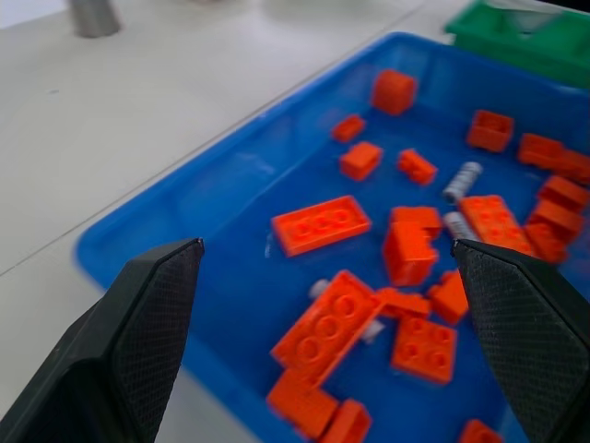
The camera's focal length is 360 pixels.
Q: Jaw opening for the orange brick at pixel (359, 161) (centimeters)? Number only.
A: 2.5
